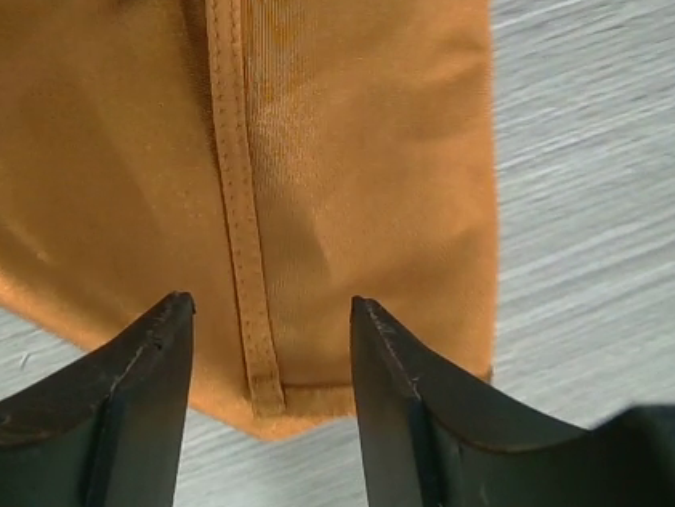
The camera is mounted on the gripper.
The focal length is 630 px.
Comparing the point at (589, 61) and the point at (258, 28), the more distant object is the point at (589, 61).
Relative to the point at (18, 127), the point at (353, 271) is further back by 0.032 meters.
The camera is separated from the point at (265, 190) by 0.160 meters.
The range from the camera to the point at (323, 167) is 0.162 meters.
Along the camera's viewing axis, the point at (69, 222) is 0.152 meters out.
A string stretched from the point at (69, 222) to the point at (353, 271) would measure 0.076 meters.
